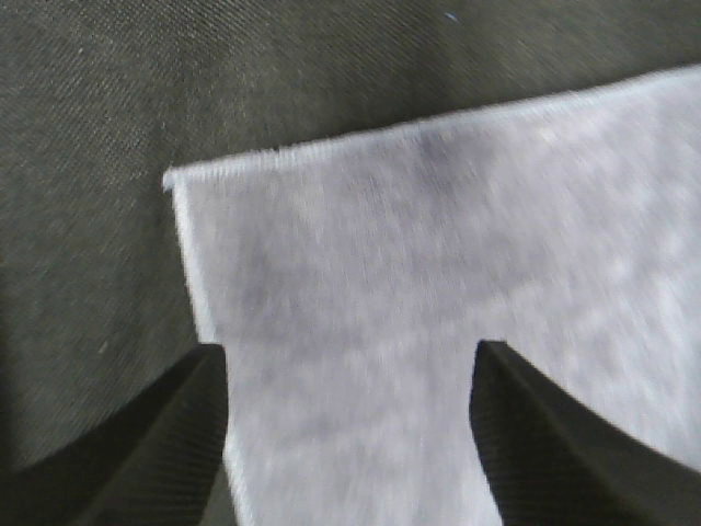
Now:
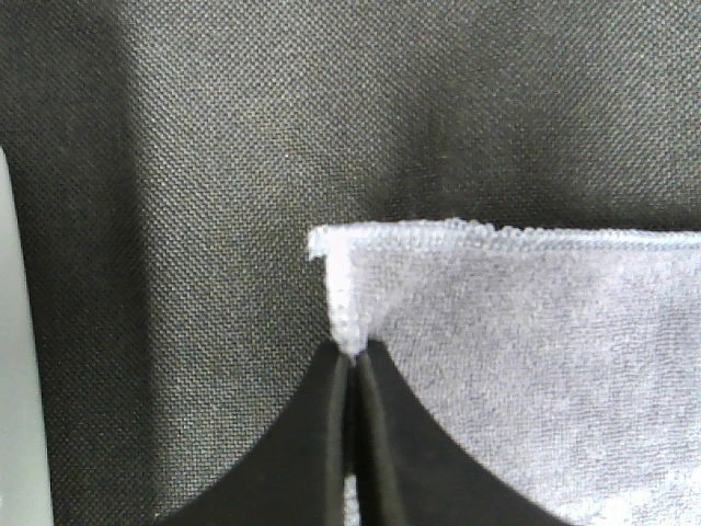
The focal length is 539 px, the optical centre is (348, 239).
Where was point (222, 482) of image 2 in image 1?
on the gripper
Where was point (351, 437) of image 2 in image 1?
on the gripper
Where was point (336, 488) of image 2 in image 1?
on the gripper
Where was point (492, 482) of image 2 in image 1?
on the gripper
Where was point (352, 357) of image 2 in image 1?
on the gripper
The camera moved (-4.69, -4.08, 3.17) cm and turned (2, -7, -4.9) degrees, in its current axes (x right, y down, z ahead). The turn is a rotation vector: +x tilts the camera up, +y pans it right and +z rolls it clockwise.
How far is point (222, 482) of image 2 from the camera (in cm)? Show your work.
In image 1: it moves with the camera, so can't triangulate
Estimated depth ≈ 6.8 cm
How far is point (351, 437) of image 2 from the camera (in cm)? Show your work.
In image 1: it moves with the camera, so can't triangulate
Estimated depth ≈ 10.4 cm
